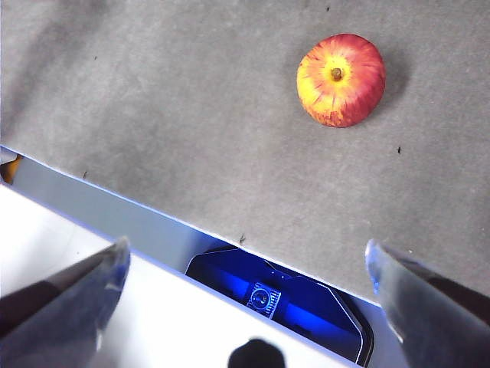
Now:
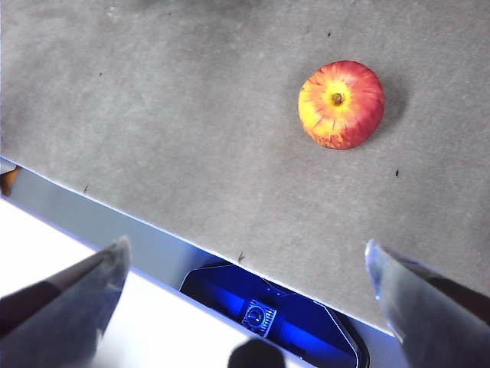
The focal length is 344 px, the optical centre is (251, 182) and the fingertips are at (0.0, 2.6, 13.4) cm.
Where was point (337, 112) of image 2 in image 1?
[337, 88]
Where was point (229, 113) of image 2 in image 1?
[227, 94]
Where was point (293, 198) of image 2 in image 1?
[294, 178]
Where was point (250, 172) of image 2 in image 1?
[250, 154]
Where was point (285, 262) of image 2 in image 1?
[287, 243]
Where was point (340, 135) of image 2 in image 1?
[340, 111]
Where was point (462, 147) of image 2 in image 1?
[465, 122]
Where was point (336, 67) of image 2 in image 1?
[335, 41]
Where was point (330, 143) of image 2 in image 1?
[330, 121]
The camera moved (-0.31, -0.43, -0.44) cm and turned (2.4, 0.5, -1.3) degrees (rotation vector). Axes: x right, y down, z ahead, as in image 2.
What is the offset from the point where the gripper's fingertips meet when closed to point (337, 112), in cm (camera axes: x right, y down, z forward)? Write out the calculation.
In image 1: (337, 88)
Lens distortion: small
Without the rotation = (337, 88) rotated by (-2.4, -0.5, 1.3) degrees = (335, 105)
Disparity in y = 105 − 112 = -7 px, too small to triangulate
Depth by eye ≈ 27.5 cm
Right of the camera = (x − centre x) × depth / focal length = (337 − 251) × 27.5 / 344 = 6.9 cm
Down from the camera = (y − centre y) × depth / focal length = (112 − 182) × 27.5 / 344 = -5.6 cm
Offset = (right, down, depth) − fingertips = (6.9, -5.6, 27.5) − (0.0, 2.6, 13.4) = (6.9, -8.2, 14.1) cm
Between the fingers? no
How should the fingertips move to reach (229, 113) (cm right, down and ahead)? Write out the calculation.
In image 1: (227, 94)
Lens distortion: small
Without the rotation = (227, 94) rotated by (-2.4, -0.5, 1.3) degrees = (226, 109)
Disparity in y = 109 − 113 = -4 px, too small to triangulate
Depth by eye ≈ 38.0 cm
Right of the camera = (x − centre x) × depth / focal length = (229 − 251) × 38.0 / 344 = -2.4 cm
Down from the camera = (y − centre y) × depth / focal length = (113 − 182) × 38.0 / 344 = -7.6 cm
Offset = (right, down, depth) − fingertips = (-2.4, -7.6, 38.0) − (0.0, 2.6, 13.4) = (-2.4, -10.2, 24.6) cm
Between the fingers? no
